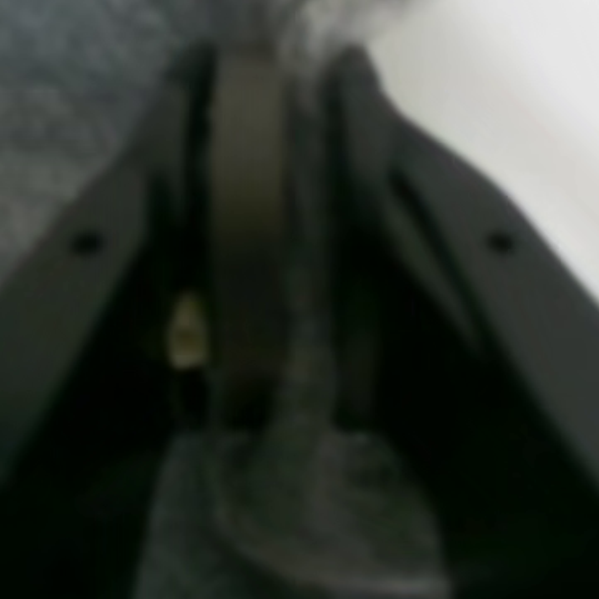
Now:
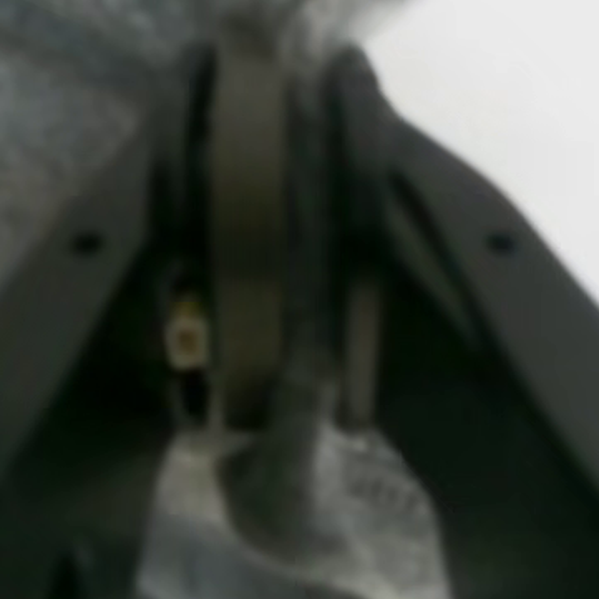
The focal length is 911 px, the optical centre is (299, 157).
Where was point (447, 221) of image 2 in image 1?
on the gripper
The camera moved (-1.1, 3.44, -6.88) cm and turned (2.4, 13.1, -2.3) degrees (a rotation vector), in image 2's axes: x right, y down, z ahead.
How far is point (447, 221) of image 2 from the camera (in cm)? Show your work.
Match in image 1: it moves with the camera, so can't triangulate
Depth ≈ 8.7 cm
